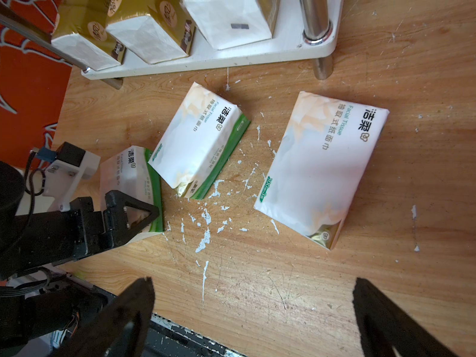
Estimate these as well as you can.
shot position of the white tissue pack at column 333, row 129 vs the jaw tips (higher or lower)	Higher.
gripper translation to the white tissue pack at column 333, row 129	Right: 7.4 cm / up: 3.7 cm / forward: 13.5 cm.
